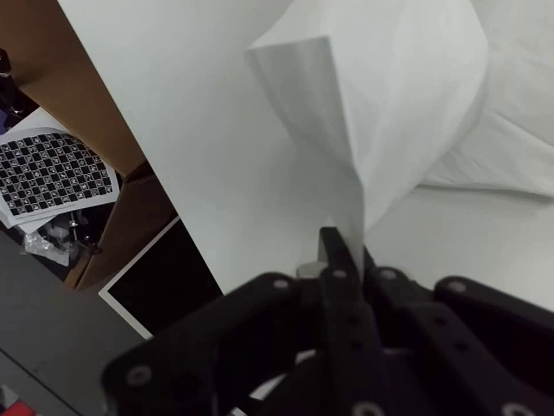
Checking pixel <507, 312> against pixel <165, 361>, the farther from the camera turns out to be pixel <507, 312>.
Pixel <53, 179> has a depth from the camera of 0.971 metres.
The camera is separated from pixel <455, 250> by 0.374 metres.
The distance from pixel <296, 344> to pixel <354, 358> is 0.043 metres.
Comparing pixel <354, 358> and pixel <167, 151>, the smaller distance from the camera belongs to pixel <354, 358>.
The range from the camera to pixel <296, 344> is 0.125 metres.
